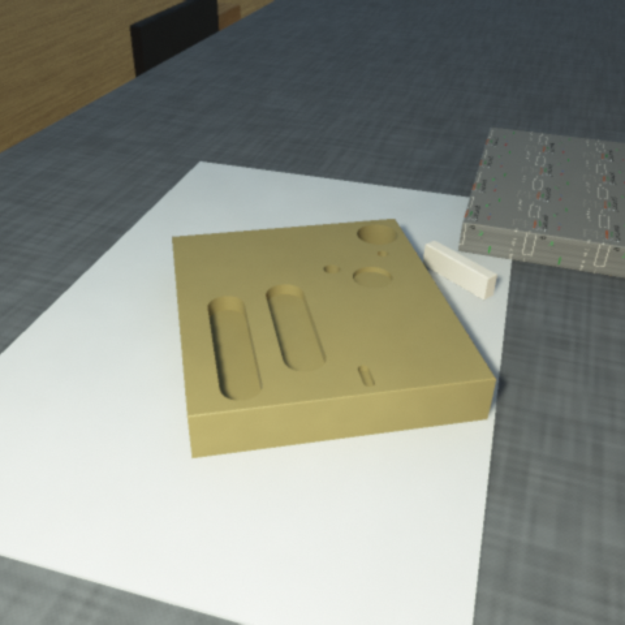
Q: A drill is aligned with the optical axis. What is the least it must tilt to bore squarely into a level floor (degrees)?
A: approx. 55 degrees
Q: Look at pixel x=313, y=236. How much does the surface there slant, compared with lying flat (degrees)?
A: approx. 0 degrees
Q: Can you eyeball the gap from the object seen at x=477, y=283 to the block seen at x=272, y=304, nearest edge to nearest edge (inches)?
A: approx. 0.7 inches
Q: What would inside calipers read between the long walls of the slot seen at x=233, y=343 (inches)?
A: approx. 0.9 inches
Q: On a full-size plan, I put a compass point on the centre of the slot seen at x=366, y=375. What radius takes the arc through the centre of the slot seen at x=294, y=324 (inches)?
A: approx. 2.3 inches
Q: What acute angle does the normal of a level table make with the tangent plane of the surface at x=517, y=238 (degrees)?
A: approx. 1 degree
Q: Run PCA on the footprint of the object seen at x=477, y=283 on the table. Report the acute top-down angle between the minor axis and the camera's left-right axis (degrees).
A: approx. 39 degrees
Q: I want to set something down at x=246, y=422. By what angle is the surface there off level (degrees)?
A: approx. 90 degrees
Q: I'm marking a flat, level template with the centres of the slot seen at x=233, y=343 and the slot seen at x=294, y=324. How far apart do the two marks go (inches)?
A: approx. 1.5 inches
